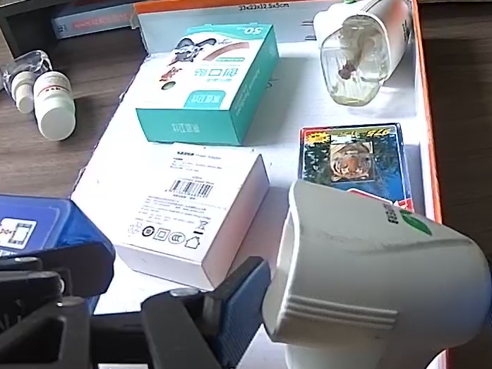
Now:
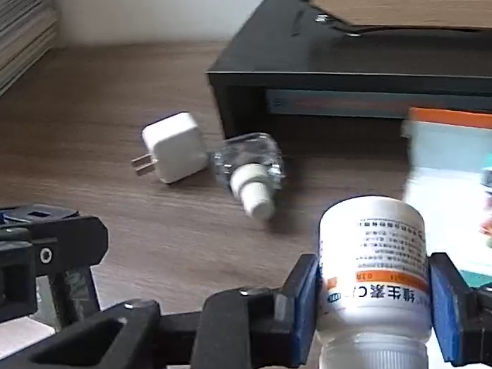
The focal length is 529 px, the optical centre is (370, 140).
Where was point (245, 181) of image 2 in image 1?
[17, 85]
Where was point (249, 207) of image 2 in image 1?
[18, 103]
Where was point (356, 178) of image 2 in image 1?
[105, 71]
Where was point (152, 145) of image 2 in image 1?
out of view
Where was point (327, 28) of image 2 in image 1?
out of view
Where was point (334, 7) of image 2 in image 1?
out of view
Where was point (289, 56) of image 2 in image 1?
out of view
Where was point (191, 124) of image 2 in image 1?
out of view
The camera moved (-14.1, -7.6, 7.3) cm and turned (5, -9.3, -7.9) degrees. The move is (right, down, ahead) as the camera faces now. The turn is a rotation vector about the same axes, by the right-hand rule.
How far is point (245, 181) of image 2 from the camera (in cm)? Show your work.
Same point in image 1: (17, 85)
Lens distortion: too large to triangulate
Depth by eye ≈ 34.0 cm
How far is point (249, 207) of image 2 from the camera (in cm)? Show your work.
Same point in image 1: (18, 103)
Lens distortion: too large to triangulate
Depth by eye ≈ 32.8 cm
